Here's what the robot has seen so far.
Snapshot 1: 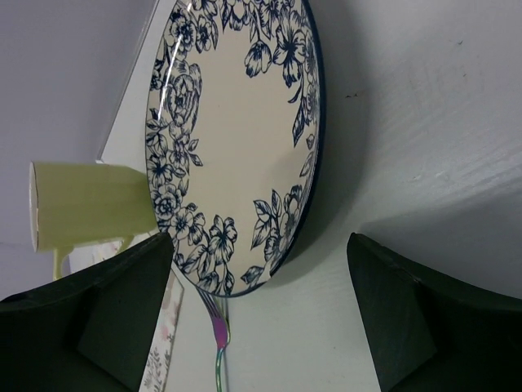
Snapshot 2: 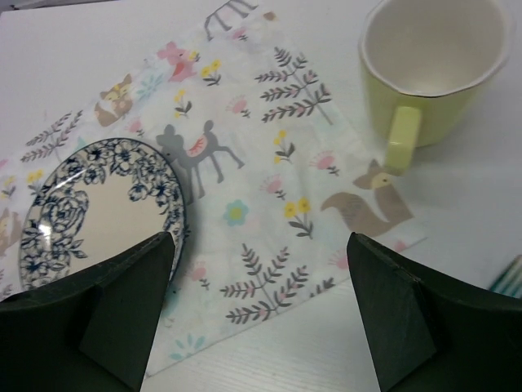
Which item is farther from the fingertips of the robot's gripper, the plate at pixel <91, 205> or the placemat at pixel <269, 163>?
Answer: the plate
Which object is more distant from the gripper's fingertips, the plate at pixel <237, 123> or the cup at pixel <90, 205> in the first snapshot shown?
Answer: the cup
